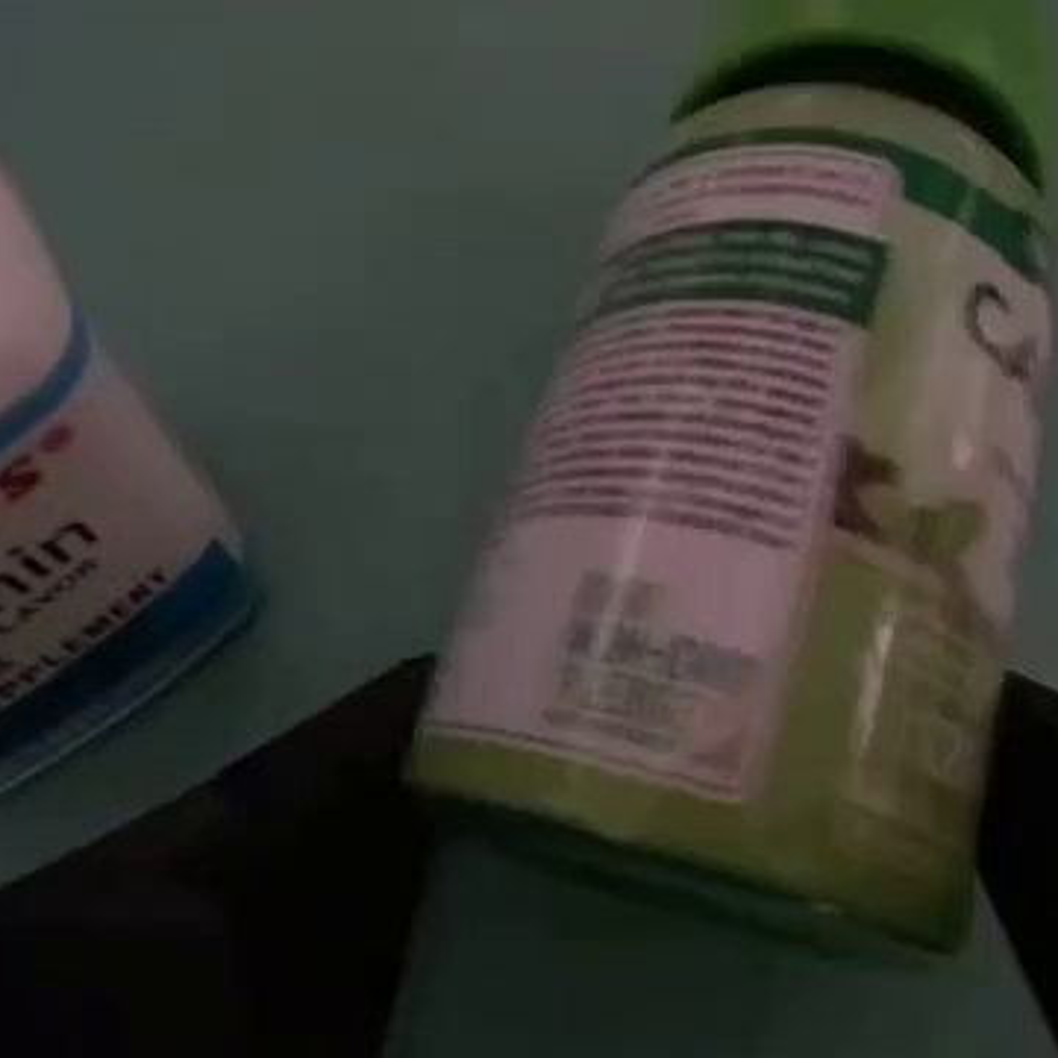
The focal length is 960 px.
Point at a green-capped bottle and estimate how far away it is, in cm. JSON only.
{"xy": [792, 504], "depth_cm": 6.9}
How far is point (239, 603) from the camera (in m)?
0.105
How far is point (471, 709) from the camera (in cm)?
7.0
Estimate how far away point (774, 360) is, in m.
0.072
